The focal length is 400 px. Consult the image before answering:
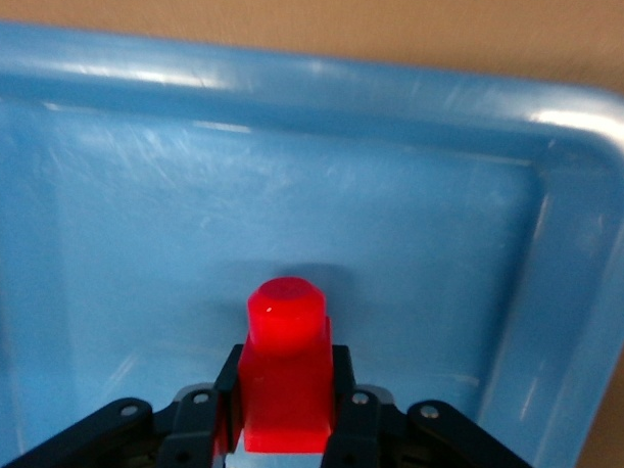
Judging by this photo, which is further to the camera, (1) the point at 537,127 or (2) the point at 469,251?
(2) the point at 469,251

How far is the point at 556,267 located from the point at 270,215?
0.349ft

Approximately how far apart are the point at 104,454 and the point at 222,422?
1.19 inches

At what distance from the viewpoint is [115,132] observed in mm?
144

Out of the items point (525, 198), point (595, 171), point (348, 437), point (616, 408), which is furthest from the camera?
point (616, 408)

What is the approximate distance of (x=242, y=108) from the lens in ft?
0.402

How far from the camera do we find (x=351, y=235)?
152 mm

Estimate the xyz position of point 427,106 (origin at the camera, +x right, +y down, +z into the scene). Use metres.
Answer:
(0.031, -0.034, 0.107)

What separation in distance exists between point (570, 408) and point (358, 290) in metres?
0.087

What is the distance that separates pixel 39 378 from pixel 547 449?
21.8 cm

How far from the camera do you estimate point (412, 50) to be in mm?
132

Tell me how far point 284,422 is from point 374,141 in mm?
100

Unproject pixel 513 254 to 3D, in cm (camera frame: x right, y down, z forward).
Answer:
(7.8, 0.8, 15.1)

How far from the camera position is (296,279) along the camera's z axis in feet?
0.484

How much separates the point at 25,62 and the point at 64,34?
0.048 feet

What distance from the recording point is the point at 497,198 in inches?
5.69

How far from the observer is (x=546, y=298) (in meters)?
0.145

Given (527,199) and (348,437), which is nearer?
(348,437)

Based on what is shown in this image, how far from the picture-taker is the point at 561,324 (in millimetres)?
140

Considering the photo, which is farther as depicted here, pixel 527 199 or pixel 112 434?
pixel 527 199

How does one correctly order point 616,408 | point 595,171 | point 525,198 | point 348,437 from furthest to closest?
point 616,408, point 525,198, point 595,171, point 348,437

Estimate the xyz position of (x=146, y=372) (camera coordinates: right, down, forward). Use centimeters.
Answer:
(-7.4, 6.2, 17.7)

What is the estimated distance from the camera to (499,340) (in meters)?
0.163
